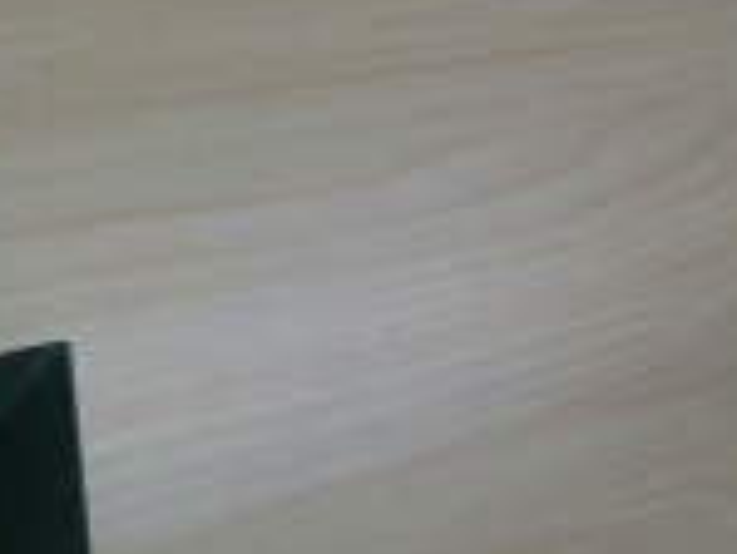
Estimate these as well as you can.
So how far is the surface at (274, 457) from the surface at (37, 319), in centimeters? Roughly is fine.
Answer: approximately 6 cm
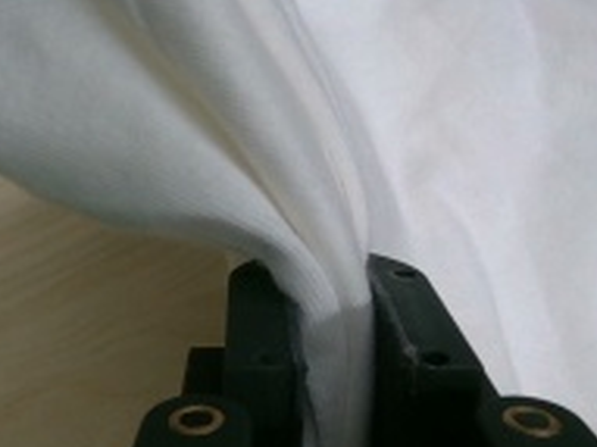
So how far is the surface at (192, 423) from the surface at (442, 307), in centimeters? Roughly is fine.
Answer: approximately 4 cm
